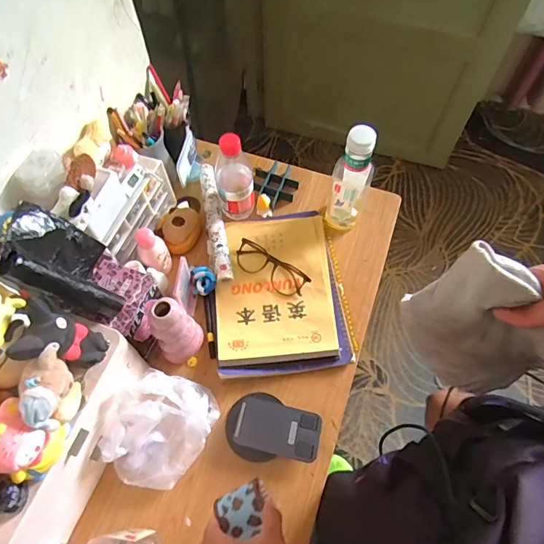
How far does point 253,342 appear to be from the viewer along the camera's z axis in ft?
2.167

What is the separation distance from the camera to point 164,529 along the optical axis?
558mm

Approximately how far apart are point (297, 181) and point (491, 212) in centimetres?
124.8

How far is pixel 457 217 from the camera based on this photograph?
5.704 feet

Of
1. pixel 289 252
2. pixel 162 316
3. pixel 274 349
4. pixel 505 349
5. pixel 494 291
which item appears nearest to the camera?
pixel 494 291

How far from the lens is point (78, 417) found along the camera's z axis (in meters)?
0.480

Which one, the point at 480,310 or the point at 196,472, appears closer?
the point at 480,310

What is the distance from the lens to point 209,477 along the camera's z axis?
592 mm

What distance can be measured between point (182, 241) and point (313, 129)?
1.359 metres

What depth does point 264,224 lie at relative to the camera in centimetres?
77.0

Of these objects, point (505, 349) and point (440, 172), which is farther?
point (440, 172)

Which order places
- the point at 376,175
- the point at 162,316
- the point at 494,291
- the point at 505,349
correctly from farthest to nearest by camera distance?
the point at 376,175
the point at 162,316
the point at 505,349
the point at 494,291

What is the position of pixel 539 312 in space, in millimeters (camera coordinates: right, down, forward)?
(225, 34, 352)

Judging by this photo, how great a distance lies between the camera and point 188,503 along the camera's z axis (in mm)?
577

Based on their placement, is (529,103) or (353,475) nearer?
(353,475)

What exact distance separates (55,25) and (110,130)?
0.560 feet

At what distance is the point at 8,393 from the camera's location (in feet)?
1.475

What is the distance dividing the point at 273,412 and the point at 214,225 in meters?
0.333

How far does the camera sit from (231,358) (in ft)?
2.108

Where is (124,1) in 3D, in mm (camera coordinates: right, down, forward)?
(-228, -419, 648)

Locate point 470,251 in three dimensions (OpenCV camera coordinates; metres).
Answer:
(0.173, -0.018, 0.364)

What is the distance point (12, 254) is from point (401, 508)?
0.473 m

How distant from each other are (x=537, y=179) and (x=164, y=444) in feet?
6.310
